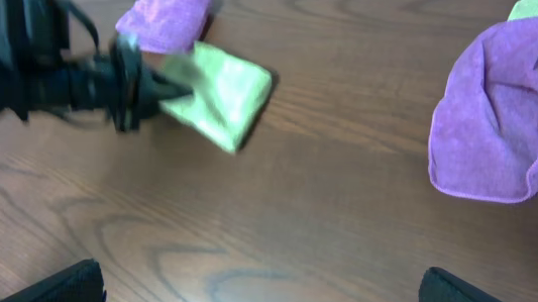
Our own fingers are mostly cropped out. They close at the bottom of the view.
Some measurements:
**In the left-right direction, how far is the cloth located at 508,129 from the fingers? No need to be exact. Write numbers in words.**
Eleven inches to the right.

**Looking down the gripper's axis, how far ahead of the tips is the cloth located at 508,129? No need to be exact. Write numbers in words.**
Eleven inches.

